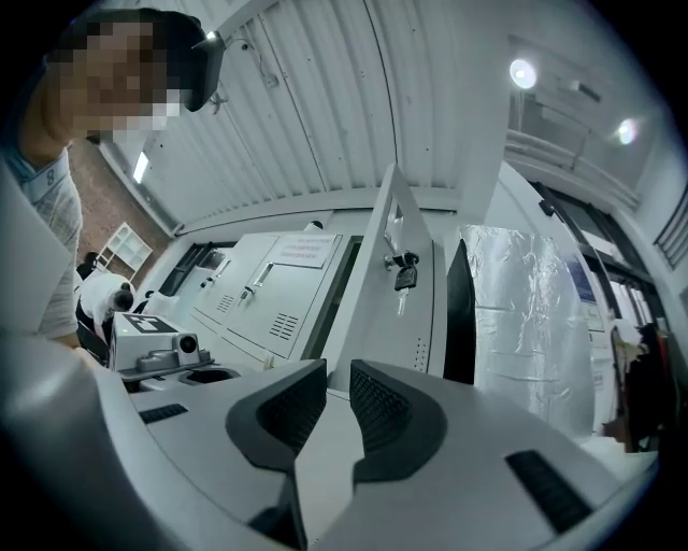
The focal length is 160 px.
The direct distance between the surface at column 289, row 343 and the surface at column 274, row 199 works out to 1.99 m.
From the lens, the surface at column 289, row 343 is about 0.37 m away.
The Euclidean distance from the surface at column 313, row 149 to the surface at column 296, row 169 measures 0.30 m.
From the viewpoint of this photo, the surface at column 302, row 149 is 1.22 m away.
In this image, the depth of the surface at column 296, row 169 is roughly 1.42 m.
